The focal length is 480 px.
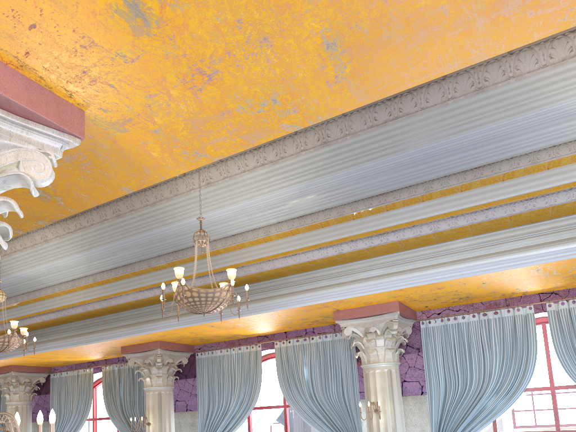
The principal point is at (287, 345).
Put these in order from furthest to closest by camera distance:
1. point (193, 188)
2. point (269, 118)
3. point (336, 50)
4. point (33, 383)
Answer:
1. point (33, 383)
2. point (193, 188)
3. point (269, 118)
4. point (336, 50)

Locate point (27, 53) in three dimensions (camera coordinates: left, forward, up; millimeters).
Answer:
(1083, 2000, 1214)

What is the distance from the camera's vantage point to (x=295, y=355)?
9013 millimetres

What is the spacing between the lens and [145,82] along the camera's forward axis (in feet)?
7.28

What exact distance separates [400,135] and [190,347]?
6.39m

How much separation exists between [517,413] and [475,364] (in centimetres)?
110

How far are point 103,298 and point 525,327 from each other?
6.97m

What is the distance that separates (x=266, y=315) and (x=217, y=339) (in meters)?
2.38

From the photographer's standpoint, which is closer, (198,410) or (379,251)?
(379,251)

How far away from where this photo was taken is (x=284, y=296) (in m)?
7.20

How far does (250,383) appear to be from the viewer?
9.40 meters

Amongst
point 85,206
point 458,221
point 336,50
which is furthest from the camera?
point 458,221

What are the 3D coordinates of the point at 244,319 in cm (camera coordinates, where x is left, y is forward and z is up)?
(70, 787, 42)

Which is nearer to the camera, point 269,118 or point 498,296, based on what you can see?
point 269,118

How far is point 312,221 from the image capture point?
6.28 m

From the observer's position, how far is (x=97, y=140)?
2650mm

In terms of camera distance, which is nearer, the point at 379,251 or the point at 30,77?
the point at 30,77

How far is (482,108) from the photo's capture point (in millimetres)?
4823

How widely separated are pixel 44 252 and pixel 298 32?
739cm

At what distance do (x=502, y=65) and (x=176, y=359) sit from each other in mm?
7548

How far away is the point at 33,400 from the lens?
12858 millimetres

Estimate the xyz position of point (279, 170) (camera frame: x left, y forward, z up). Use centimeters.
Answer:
(10, 591, 215)

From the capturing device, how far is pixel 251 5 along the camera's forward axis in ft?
6.03
